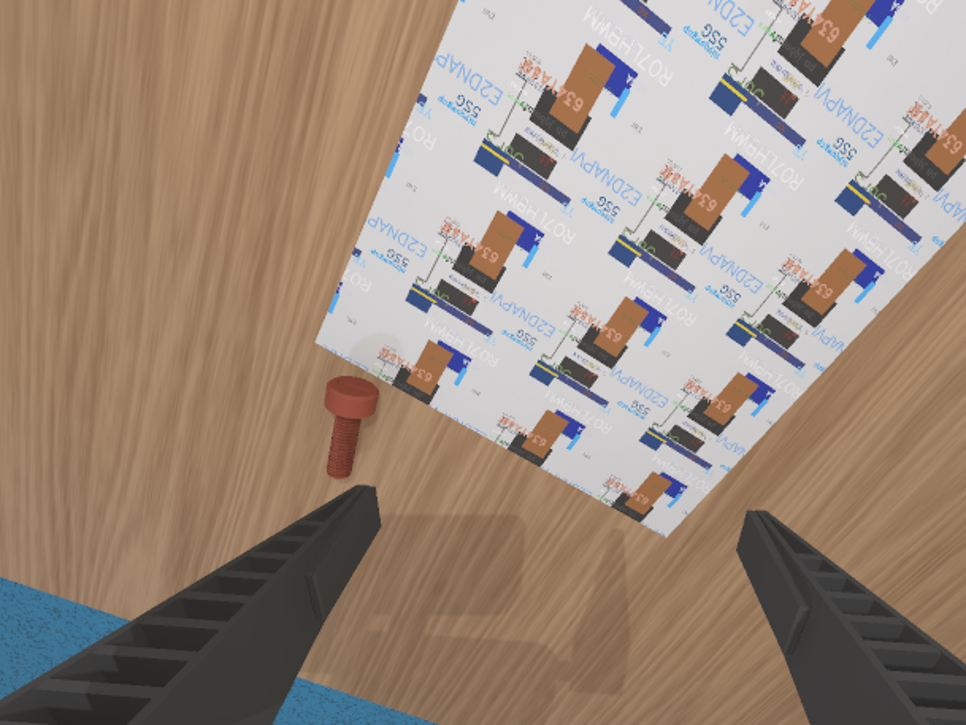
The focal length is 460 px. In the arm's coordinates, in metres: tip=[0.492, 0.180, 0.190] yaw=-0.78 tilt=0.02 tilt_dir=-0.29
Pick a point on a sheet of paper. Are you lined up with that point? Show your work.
Sheet of paper: pixel (687, 203)
Where the gripper would land: (561, 380)
Offset right in the picture ≈ 0.048 m
Offset up in the picture ≈ 0.080 m
Picture right, in the arm's axes = (cos(yaw), sin(yaw)) = (cos(-0.78), sin(-0.78)) = (0.711, -0.703)
Picture up, in the arm's axes = (-sin(yaw), cos(yaw)) = (0.703, 0.711)
Move = offset right * picture right + offset up * picture up = 0.048 * (0.711, -0.703) + 0.080 * (0.703, 0.711) = (0.090, 0.023) m
Goal = tip + move = (0.492, 0.180) + (0.090, 0.023) = (0.582, 0.203) m
Length of the move = sqrt(0.090^2 + 0.023^2) = 0.093 m
Lined up (within 0.02 m)? 0.093 >= 0.02, so no
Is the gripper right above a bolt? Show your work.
Bolt: pixel (349, 408)
Where the gripper would land: (561, 380)
Offset right in the picture ≈ -0.095 m
Offset up in the picture ≈ -0.011 m
Picture right, in the arm's axes = (cos(yaw), sin(yaw)) = (cos(-0.78), sin(-0.78)) = (0.711, -0.703)
Picture up, in the arm's axes = (-sin(yaw), cos(yaw)) = (0.703, 0.711)
Move = offset right * picture right + offset up * picture up = -0.095 * (0.711, -0.703) + (-0.011) * (0.703, 0.711) = (-0.075, 0.059) m
Goal = tip + move = (0.492, 0.180) + (-0.075, 0.059) = (0.417, 0.239) m
Length of the move = sqrt((-0.075)^2 + 0.059^2) = 0.095 m
Lined up (within 0.02 m)? 0.095 >= 0.02, so no
